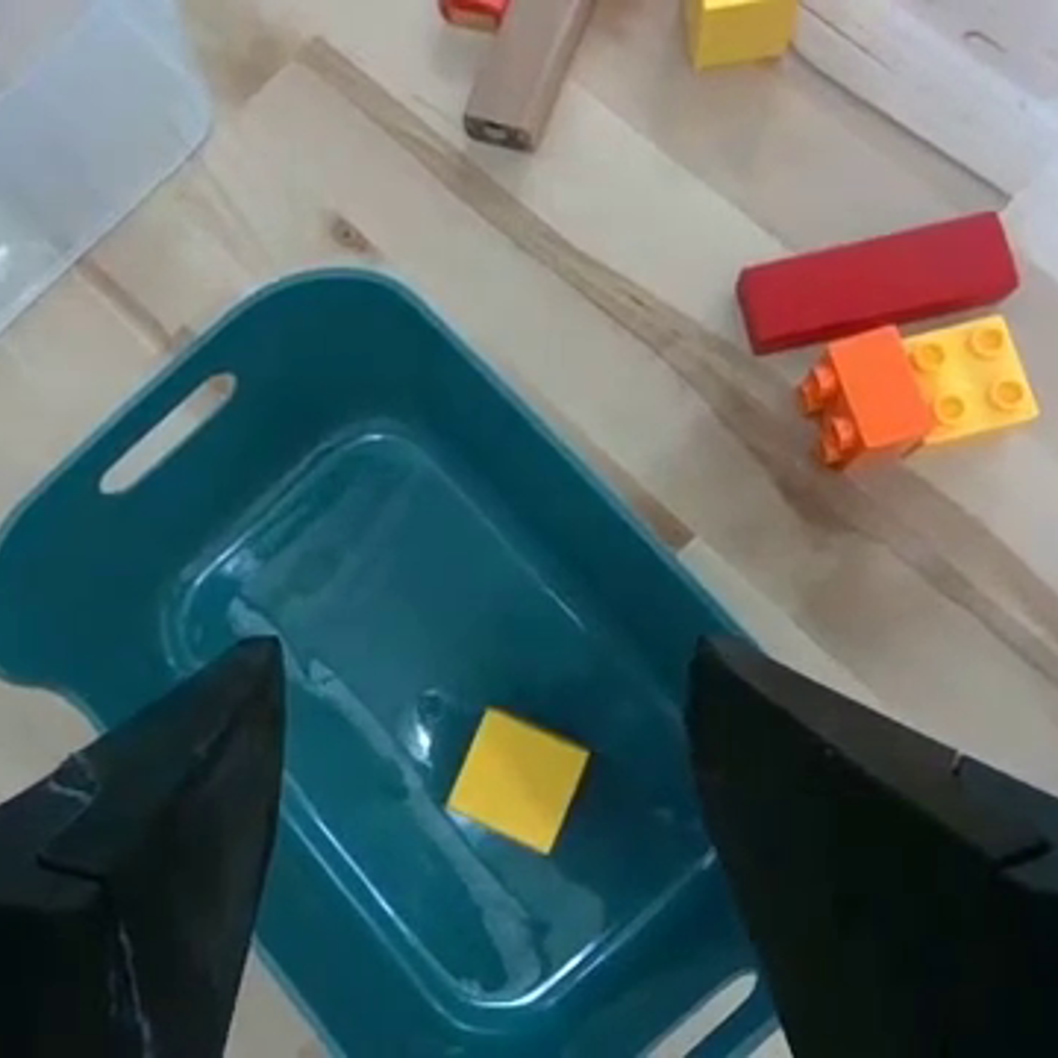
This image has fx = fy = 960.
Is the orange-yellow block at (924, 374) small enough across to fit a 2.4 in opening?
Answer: yes
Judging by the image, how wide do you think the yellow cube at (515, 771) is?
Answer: Maybe 3.0 cm.
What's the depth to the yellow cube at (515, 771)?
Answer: The depth is 25.7 cm.
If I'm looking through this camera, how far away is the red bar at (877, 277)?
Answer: Its depth is about 28.4 cm.
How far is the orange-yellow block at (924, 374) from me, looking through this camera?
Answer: Looks like 27.0 cm.
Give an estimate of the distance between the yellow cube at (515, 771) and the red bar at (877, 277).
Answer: About 18.1 cm, straight-line.
